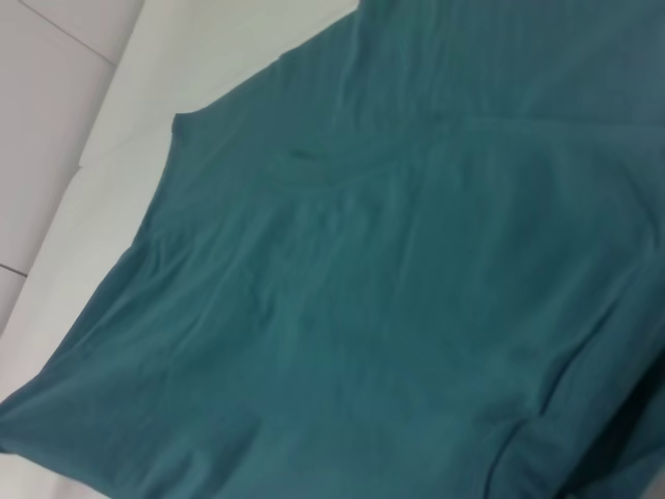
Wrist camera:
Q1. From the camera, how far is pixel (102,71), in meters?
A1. I'd say 1.053 m.

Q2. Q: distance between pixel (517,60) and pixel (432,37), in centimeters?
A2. Roughly 8.9 cm in a straight line.

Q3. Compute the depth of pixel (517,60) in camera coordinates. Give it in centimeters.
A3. Maybe 36.6 cm.

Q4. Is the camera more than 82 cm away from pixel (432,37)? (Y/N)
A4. N

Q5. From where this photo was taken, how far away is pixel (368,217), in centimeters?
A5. Somewhere near 39.8 cm.

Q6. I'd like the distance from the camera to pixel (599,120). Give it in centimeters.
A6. About 30.8 cm.

